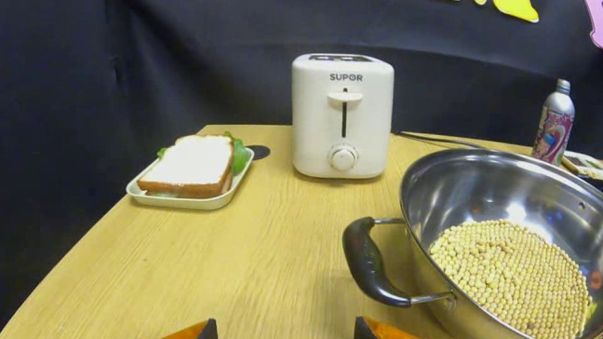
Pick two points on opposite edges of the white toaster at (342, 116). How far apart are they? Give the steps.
Physical size: about 11.2 cm
Endpoints: (292, 116), (391, 116)
Size in the image = 391 - 292 = 99 px
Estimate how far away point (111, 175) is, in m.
0.565
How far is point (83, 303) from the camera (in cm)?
19.3
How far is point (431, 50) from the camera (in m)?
0.512
